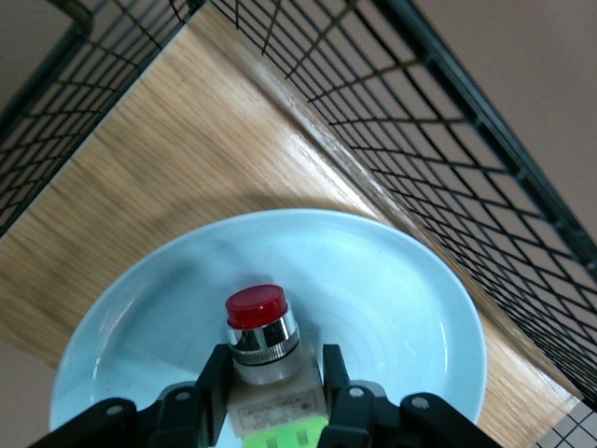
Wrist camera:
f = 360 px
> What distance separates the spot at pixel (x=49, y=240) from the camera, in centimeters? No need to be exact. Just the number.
14
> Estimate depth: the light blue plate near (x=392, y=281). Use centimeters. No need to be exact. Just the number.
16
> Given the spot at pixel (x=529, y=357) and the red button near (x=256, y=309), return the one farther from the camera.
spot at pixel (x=529, y=357)
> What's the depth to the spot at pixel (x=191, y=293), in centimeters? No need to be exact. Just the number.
15
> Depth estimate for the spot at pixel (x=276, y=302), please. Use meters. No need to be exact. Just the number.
0.14
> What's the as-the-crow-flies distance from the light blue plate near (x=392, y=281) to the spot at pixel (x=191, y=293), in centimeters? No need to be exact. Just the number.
9
